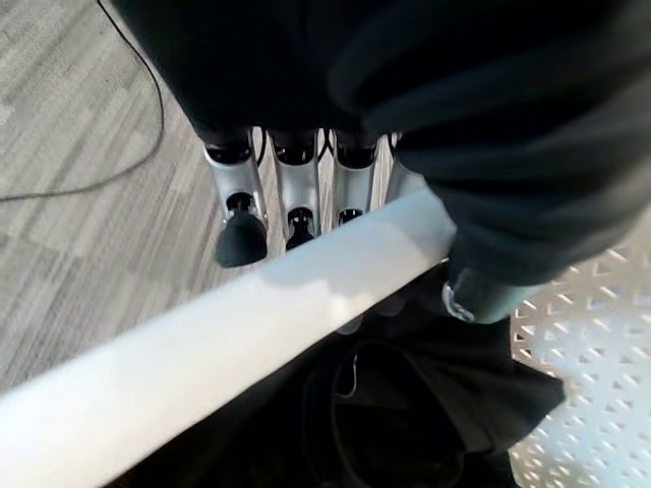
The spot at pixel [545, 237] has a depth from the camera of 6.1 cm.
The range from the camera to the spot at pixel [594, 286] is 15.1 cm.
Going straight from the spot at pixel [594, 286] to the spot at pixel [11, 151] covers 79.3 cm.
Along the camera's viewing axis, the spot at pixel [71, 432] is 7.3 cm out.
The spot at pixel [303, 134] and the spot at pixel [616, 361] sit about 17.7 cm from each other.
The spot at pixel [616, 361] is at a depth of 15.2 cm.
Given the spot at pixel [303, 134] and the spot at pixel [46, 354], the farther one from the lens is the spot at pixel [46, 354].
From the viewpoint of this photo, the spot at pixel [11, 151] is 53.2 cm away.
